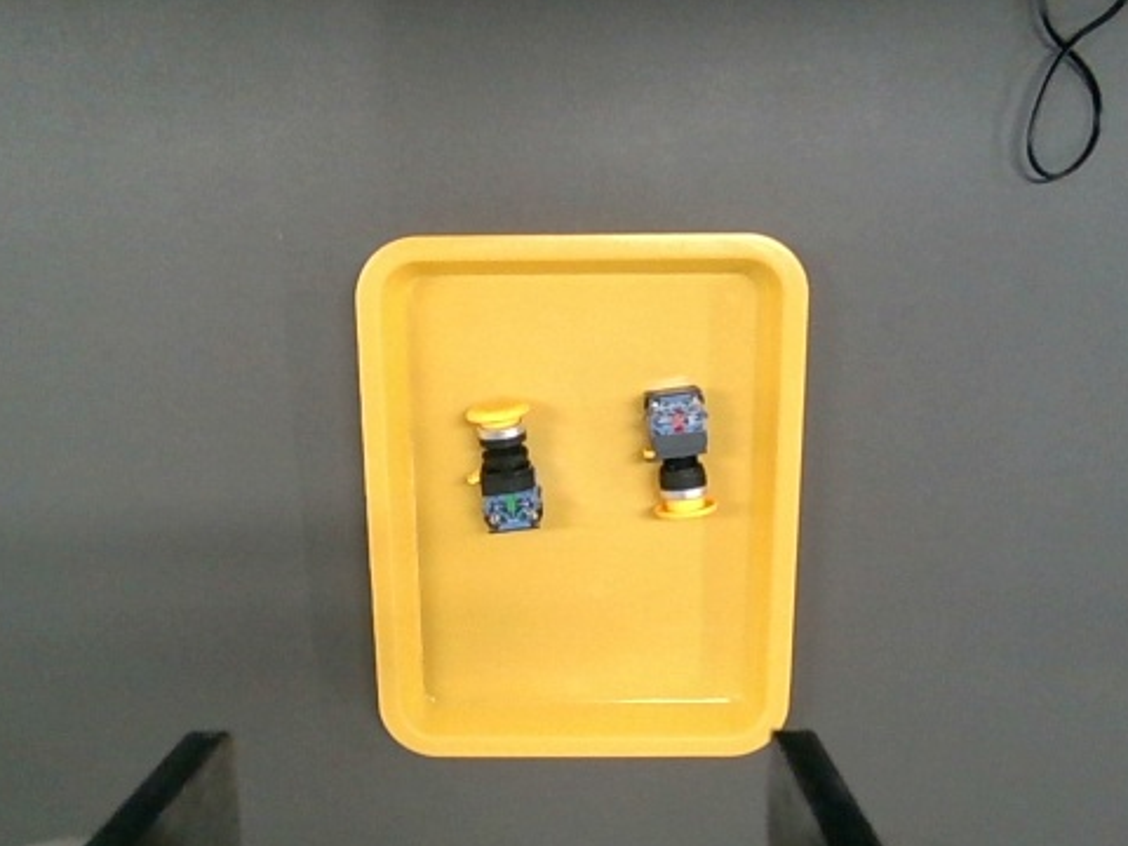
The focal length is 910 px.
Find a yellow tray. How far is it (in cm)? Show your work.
Pixel: (602, 633)
Opposite edges: (582, 236), (582, 753)
Span in pixels = 753 − 236 = 517 px
Actual span ≈ 33.4 cm
Depth = focal length × actual span / span in pixels = 910 × 33.4 / 517 = 58.8 cm
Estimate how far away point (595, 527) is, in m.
0.59
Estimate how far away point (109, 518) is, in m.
0.60
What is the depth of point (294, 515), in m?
0.60
